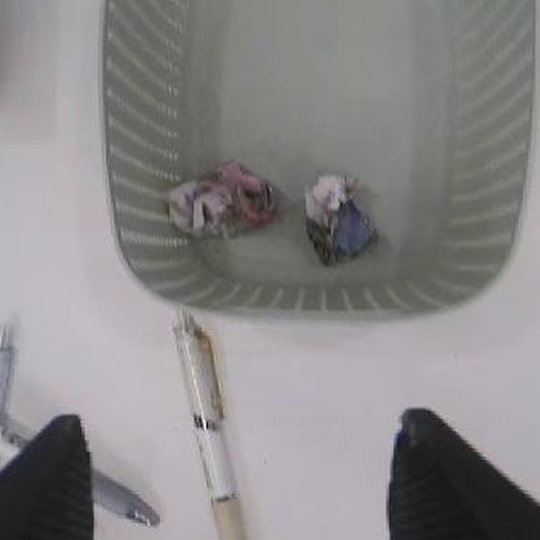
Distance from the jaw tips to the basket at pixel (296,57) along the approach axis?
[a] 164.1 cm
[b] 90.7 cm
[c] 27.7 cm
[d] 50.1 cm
[c] 27.7 cm

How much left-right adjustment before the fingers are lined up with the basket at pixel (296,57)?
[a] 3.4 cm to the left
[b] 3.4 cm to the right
[b] 3.4 cm to the right

